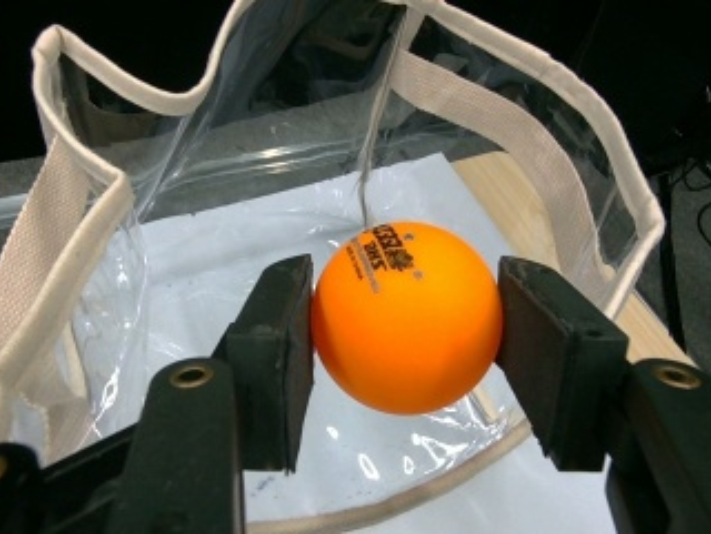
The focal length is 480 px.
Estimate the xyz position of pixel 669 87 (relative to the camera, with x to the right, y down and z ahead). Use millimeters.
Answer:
(859, -489, 1289)

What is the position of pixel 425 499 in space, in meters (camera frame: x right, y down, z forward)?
(0.016, 0.051, 0.106)

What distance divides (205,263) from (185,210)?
54mm

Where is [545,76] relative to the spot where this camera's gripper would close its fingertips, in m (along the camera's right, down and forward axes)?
(0.081, -0.098, 0.119)

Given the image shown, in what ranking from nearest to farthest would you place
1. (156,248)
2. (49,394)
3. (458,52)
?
(49,394) < (458,52) < (156,248)

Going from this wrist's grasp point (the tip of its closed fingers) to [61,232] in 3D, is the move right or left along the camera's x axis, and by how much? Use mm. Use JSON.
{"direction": "left", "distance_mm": 138}

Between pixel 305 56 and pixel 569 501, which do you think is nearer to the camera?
pixel 305 56

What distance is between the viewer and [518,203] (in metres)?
0.466

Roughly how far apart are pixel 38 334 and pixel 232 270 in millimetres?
258

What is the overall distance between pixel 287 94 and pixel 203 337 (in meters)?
0.176

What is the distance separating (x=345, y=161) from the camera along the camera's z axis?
0.395 metres

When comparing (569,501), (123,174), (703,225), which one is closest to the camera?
(123,174)

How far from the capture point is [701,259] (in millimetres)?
1298

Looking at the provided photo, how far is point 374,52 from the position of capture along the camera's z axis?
27.4cm

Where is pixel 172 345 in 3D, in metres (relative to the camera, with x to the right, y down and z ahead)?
(-0.127, 0.055, 0.338)

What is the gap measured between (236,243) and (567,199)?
0.254 meters

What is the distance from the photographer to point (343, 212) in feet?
1.373

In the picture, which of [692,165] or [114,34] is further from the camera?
[692,165]

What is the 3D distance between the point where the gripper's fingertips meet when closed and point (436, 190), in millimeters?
355

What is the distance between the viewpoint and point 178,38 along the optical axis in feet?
2.952

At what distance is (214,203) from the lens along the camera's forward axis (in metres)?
0.404

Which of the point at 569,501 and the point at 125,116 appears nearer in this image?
the point at 125,116

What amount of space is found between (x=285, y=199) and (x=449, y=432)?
231 mm

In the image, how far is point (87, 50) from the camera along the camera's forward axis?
197mm

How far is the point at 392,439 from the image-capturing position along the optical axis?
317mm

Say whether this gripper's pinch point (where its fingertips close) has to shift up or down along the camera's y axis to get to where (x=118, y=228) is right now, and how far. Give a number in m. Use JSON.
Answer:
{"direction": "up", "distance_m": 0.020}

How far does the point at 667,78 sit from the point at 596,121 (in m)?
1.373
